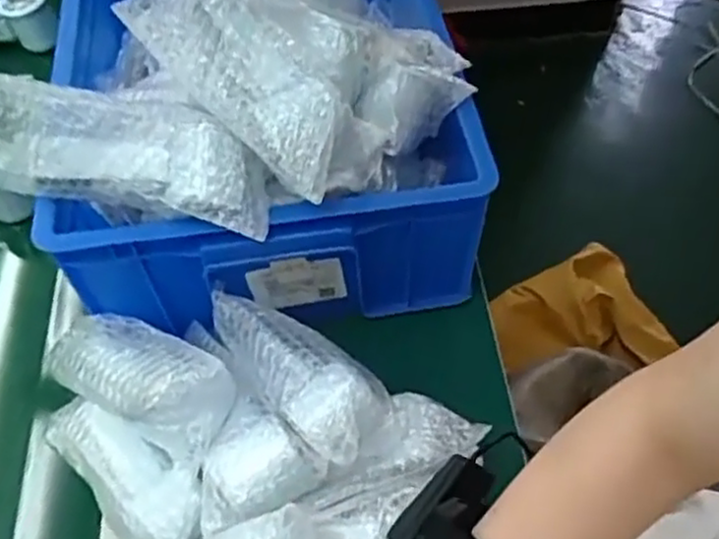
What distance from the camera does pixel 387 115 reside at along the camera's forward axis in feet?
1.841

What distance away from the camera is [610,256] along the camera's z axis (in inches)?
60.03

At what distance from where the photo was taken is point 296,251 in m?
0.564

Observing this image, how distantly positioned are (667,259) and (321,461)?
1.698 metres

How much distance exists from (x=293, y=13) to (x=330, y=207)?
0.506 feet

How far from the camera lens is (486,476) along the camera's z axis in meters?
0.438

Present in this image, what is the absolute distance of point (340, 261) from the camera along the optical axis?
2.025 ft

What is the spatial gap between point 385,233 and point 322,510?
212mm

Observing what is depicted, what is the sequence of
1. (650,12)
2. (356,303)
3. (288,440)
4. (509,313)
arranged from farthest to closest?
(650,12)
(509,313)
(356,303)
(288,440)

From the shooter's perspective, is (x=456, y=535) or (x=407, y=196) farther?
(x=407, y=196)

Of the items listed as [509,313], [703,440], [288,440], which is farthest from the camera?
[509,313]

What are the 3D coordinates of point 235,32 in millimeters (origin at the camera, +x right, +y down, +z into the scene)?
(-88, -169, 532)

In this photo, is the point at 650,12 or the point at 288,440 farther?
the point at 650,12

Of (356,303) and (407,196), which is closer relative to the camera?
(407,196)

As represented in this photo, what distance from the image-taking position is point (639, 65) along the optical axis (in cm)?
193.0

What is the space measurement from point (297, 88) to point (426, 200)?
12.3 cm

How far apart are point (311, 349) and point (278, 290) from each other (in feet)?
0.371

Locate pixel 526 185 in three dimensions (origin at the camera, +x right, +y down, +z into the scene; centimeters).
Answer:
(42.4, -21.3, 186.1)

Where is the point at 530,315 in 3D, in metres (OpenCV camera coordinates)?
(0.341, 0.091, 1.453)

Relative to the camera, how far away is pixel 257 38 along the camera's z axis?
1.752ft

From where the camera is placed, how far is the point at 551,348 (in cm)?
145.2

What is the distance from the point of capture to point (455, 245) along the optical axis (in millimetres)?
613

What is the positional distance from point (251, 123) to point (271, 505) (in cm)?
25.9
